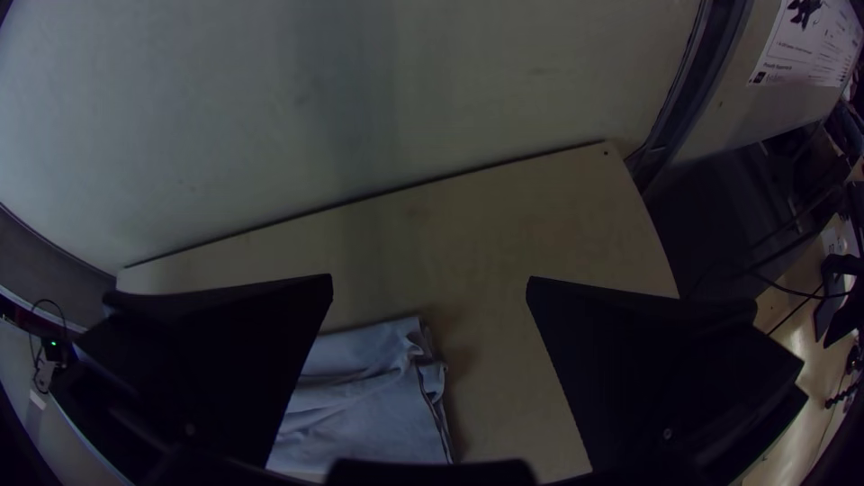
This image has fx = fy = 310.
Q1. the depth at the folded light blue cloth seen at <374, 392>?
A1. about 29.9 centimetres

